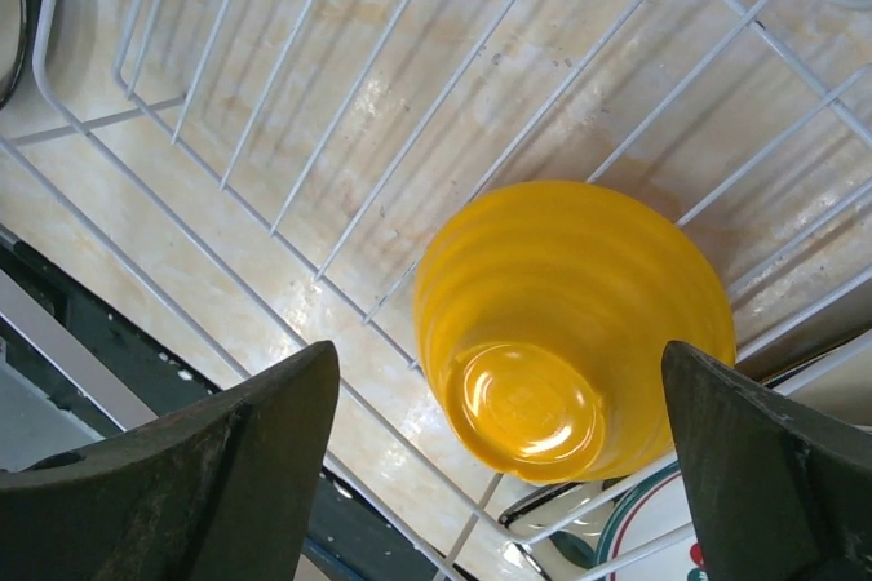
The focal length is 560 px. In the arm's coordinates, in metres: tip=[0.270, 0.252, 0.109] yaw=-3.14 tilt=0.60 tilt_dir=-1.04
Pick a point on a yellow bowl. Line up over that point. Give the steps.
Yellow bowl: pixel (569, 310)
Spot straight below the gripper: (526, 318)
Gap right in the image ≈ 0.011 m
Gap up in the image ≈ 0.003 m
Image right, in the arm's axes = (cos(yaw), sin(yaw)) = (cos(-3.14), sin(-3.14)) = (-1.000, -0.002)
Image up, in the arm's axes = (-sin(yaw), cos(yaw)) = (0.002, -1.000)
Move = gap right · image right + gap up · image up = 0.011 · (-1.000, -0.002) + 0.003 · (0.002, -1.000) = (-0.011, -0.003) m
Goal = tip + move = (0.270, 0.252) + (-0.011, -0.003) = (0.259, 0.249) m
Distance to move = √((-0.011)² + (-0.003)²) = 0.011 m
Lined up already (within 0.02 m)? 0.011 < 0.02, so yes
